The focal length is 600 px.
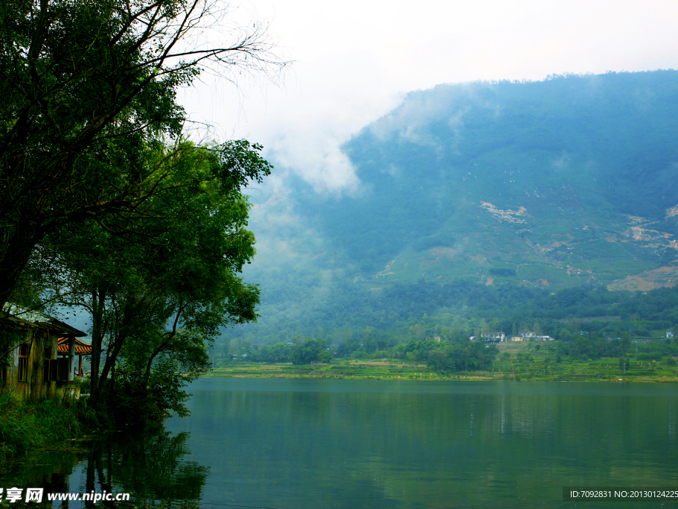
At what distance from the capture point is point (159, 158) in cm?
1204

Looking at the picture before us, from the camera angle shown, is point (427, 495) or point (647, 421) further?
point (647, 421)

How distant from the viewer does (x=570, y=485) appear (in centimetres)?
2555

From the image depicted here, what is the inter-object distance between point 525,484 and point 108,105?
2389 cm

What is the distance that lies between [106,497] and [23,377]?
500 inches

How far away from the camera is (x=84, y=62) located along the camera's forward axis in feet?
27.4

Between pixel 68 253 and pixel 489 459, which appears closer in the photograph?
pixel 68 253

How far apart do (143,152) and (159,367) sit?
26542 mm

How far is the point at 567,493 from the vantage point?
23.6m

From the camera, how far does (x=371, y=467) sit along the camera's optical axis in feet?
94.1

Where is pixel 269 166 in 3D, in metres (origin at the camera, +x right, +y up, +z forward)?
(-2.52, 3.20, 21.91)

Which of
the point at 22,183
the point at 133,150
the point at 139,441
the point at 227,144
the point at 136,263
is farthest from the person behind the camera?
the point at 139,441

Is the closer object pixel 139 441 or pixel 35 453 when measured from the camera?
pixel 35 453

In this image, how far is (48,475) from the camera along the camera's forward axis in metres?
18.8

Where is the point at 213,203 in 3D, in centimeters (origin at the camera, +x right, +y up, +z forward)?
(-413, 167, 1995)

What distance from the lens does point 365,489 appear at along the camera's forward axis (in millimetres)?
23310

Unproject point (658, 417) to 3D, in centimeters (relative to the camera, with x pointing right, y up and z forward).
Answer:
(3291, -1680, 6103)

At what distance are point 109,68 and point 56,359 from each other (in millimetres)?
26168

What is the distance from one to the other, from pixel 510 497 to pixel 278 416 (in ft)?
119

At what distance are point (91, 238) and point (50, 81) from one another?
5.35 metres

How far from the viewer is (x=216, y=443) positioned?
34682 mm

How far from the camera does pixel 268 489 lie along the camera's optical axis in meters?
22.3

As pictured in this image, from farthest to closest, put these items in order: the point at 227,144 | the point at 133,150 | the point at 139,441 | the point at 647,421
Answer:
the point at 647,421 > the point at 139,441 > the point at 227,144 > the point at 133,150
